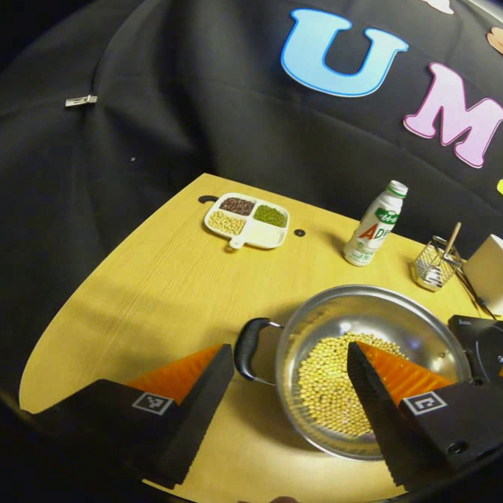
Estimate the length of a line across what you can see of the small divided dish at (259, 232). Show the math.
Actual size ~ 16.2 cm
Opposite edges: (208, 212), (286, 235)
Apparent size = sqrt((286 - 208)**2 + (235 - 212)**2) = 81 px
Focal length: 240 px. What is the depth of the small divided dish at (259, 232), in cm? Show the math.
Depth = focal length * actual size / apparent size = 240 * 16.2 / 81 = 48.0 cm
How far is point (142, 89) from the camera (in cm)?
44.0
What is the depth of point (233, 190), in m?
0.58
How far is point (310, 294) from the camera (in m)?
0.38
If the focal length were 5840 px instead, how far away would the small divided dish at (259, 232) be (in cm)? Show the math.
Depth = focal length * actual size / apparent size = 5840 * 16.2 / 81 = 1168.0 cm
